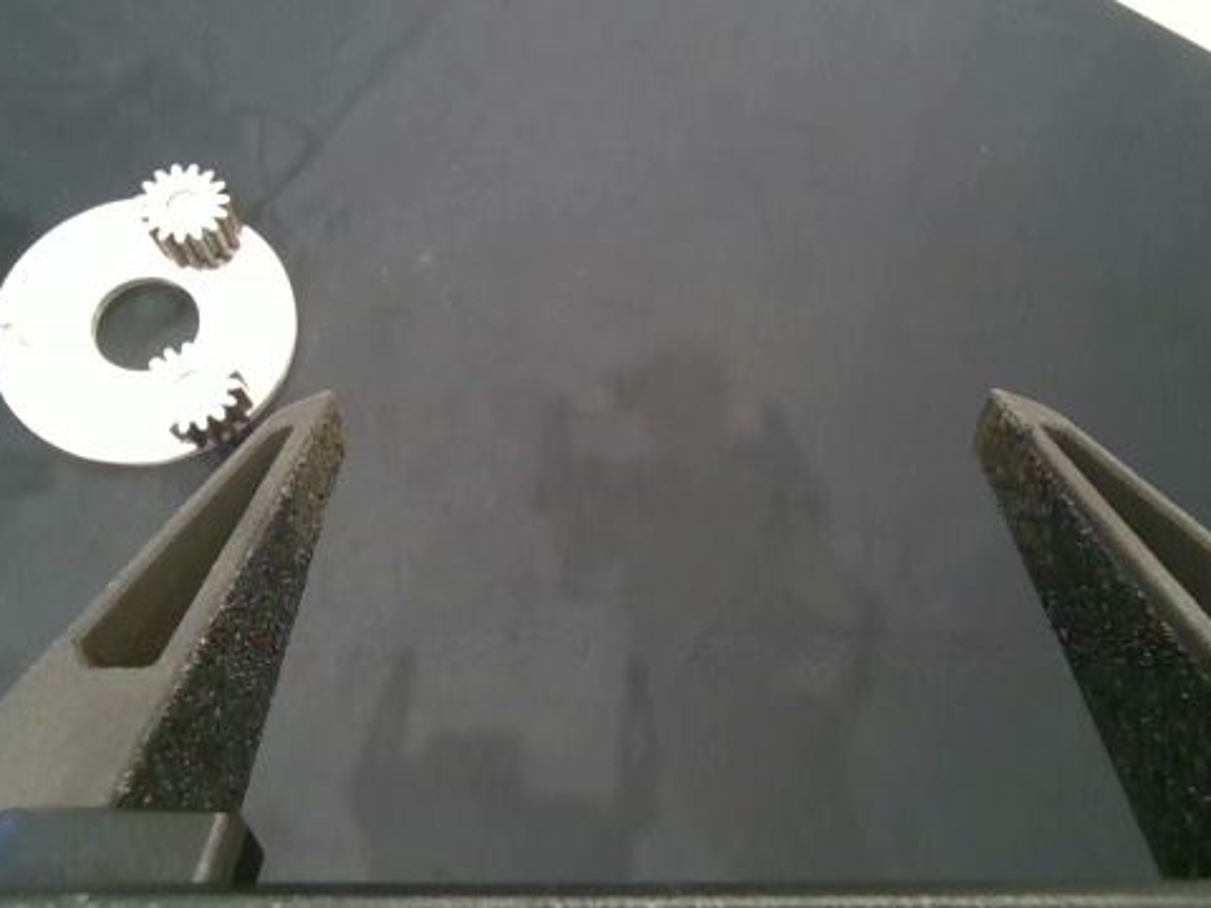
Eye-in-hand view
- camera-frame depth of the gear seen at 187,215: 38cm
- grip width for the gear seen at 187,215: 4cm
